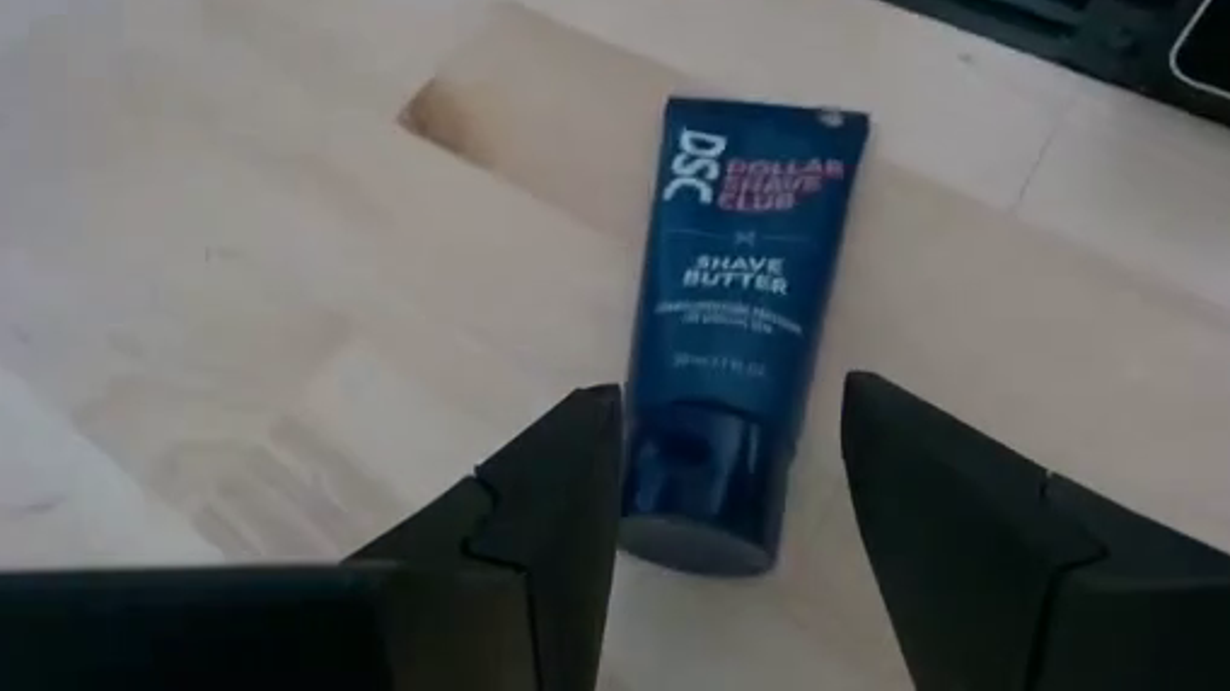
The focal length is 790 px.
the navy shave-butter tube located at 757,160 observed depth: 15.6 centimetres
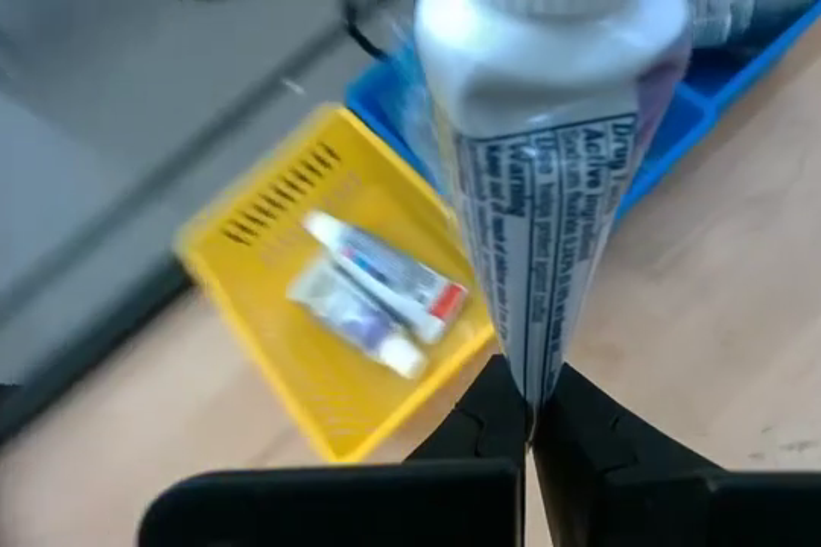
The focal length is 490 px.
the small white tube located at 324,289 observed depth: 28.1 centimetres
